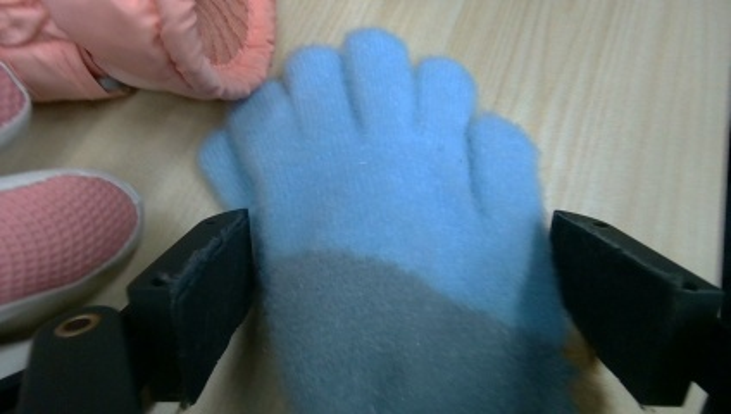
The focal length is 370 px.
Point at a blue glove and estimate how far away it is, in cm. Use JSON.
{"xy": [380, 259], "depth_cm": 8.3}
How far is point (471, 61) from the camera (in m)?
0.133
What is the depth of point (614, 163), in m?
0.126
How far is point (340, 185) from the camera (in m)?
0.089
